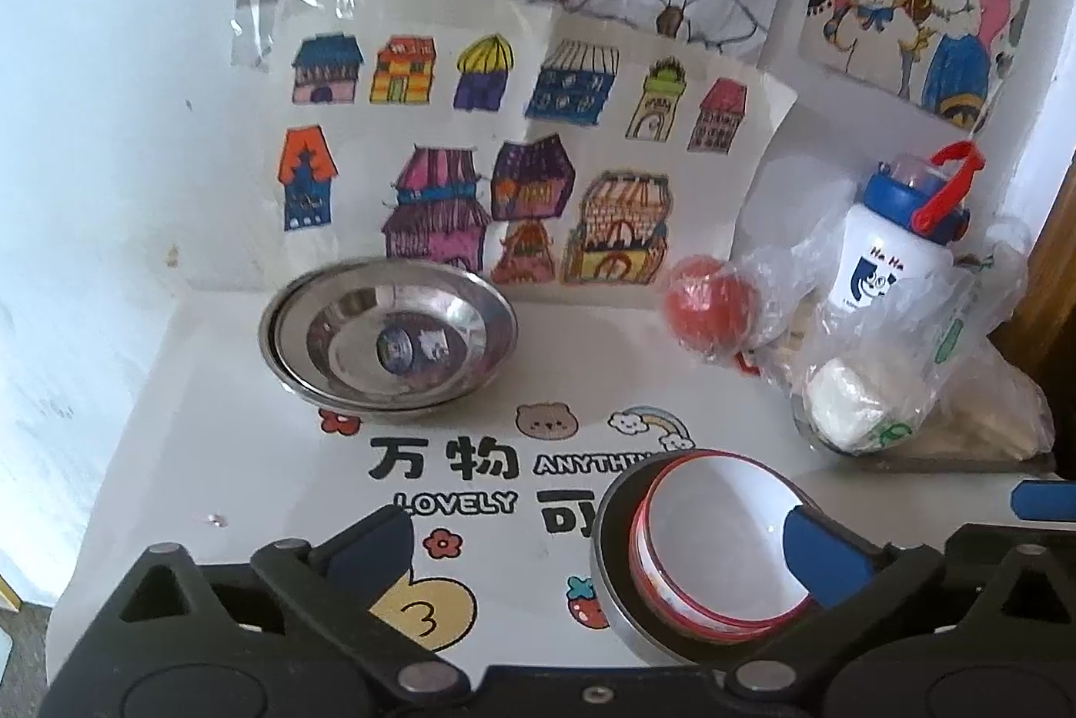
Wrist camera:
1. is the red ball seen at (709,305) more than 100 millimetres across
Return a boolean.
false
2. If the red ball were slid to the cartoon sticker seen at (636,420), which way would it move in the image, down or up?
down
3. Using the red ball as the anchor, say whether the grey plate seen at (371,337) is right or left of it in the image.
left
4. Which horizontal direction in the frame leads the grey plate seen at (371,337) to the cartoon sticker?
right
